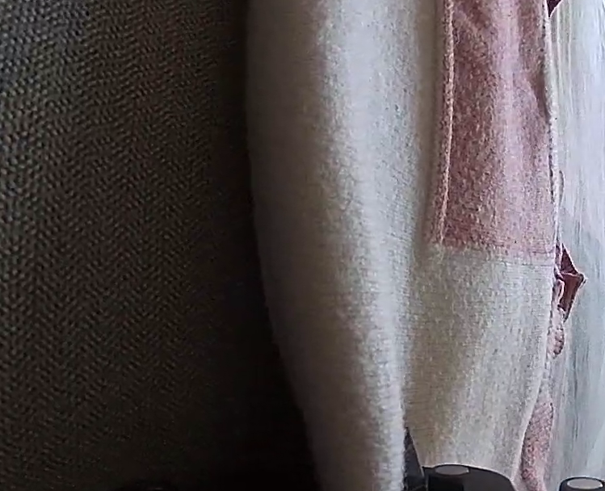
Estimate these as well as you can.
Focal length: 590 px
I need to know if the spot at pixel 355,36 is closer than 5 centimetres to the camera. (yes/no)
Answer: No
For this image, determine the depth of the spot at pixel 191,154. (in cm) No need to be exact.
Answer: 10
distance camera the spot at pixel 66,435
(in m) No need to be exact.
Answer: 0.09
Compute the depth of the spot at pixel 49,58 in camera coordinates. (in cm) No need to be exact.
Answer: 8
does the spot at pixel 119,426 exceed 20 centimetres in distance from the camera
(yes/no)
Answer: No
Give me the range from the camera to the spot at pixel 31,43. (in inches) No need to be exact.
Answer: 3
